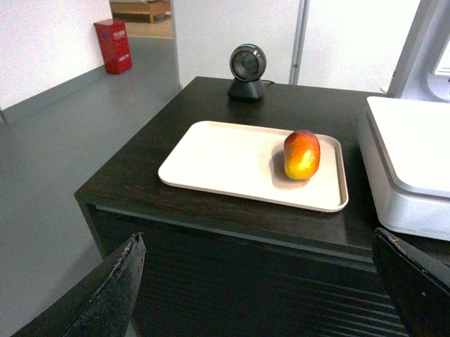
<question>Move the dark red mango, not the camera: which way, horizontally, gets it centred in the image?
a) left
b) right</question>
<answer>a</answer>
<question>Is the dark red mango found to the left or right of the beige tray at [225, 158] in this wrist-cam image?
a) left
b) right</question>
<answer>b</answer>
